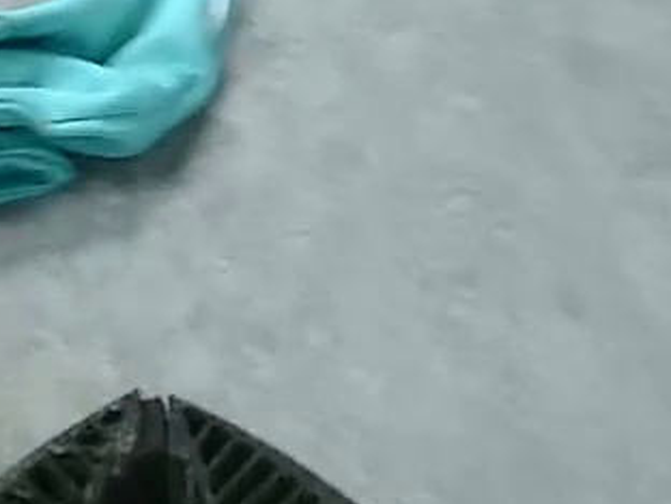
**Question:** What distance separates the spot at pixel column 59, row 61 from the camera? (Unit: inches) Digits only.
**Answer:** 11.8

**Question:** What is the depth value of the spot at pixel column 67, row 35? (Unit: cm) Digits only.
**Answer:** 30.4

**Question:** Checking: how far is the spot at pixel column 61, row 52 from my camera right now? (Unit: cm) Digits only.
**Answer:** 30.5

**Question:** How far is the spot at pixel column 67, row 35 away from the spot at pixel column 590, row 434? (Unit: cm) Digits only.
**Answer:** 19.7

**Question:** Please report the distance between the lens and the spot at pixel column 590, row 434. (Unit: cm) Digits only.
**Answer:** 28.3

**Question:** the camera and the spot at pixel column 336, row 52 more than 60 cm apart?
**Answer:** No.

